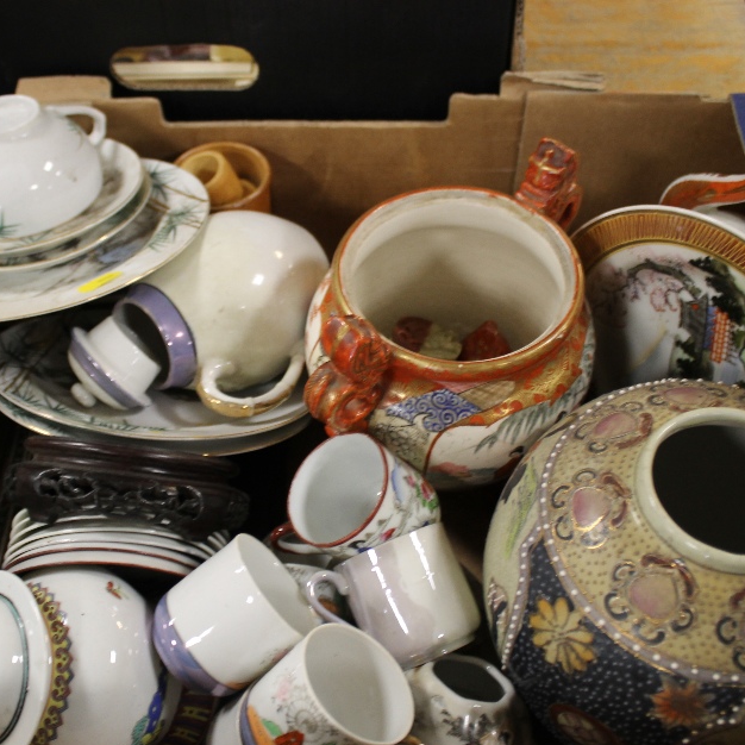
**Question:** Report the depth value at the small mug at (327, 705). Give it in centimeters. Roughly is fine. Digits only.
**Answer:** 51

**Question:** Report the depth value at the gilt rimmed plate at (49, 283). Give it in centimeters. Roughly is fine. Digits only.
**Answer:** 60

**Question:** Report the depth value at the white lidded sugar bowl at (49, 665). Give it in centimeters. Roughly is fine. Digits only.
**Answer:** 51

